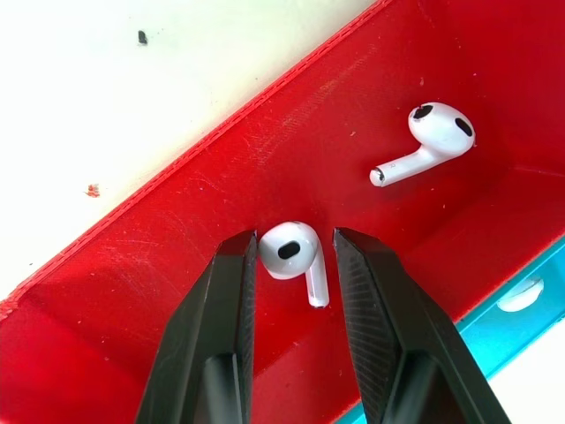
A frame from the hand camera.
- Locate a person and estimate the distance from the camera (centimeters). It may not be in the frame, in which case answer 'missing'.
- missing
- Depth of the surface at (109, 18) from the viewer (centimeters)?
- 9 centimeters
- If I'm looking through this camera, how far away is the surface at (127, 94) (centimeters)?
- 9 centimeters
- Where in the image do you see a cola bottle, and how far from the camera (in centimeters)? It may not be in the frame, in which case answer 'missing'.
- missing
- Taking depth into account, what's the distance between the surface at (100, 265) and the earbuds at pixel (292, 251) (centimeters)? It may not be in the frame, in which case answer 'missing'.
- 6 centimeters
